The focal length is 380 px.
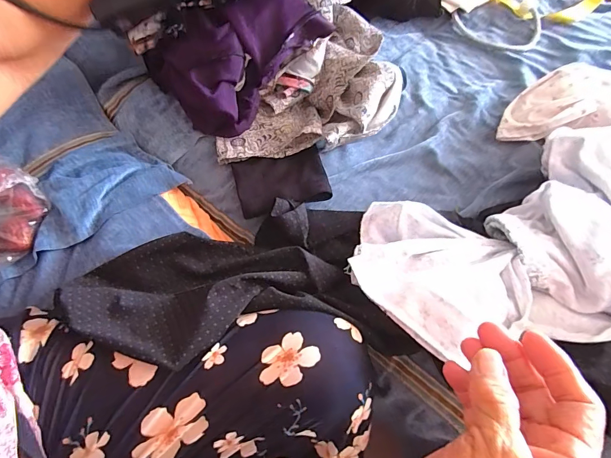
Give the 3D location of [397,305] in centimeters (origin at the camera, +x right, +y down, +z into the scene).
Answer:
(7.9, 6.6, 33.4)

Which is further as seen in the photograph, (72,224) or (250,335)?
(72,224)

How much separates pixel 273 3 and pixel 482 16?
1.381 ft

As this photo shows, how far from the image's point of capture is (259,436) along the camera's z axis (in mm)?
312

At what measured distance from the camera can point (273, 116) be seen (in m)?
0.511

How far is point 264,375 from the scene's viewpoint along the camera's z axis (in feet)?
0.992

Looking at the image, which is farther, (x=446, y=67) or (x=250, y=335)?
(x=446, y=67)

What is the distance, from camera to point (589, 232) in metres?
0.338

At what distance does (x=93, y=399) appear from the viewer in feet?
1.000

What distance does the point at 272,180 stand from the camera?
476 mm

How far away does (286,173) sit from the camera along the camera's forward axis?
1.581 ft

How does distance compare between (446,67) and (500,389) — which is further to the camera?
(446,67)

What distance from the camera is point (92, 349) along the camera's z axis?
32.6 cm

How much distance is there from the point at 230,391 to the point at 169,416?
5.7 centimetres

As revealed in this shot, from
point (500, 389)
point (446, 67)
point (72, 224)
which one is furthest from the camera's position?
point (446, 67)

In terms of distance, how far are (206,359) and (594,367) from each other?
302mm

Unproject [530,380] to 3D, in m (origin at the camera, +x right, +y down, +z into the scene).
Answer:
(0.134, 0.091, 0.239)

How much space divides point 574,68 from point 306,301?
474mm

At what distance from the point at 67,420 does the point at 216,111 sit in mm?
368

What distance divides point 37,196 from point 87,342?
21.7 cm

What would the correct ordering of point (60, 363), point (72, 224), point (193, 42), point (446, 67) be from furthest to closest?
point (446, 67) > point (193, 42) > point (72, 224) > point (60, 363)

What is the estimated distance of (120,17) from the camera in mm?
285

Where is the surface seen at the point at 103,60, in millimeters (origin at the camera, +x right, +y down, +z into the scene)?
(-302, -251, 537)
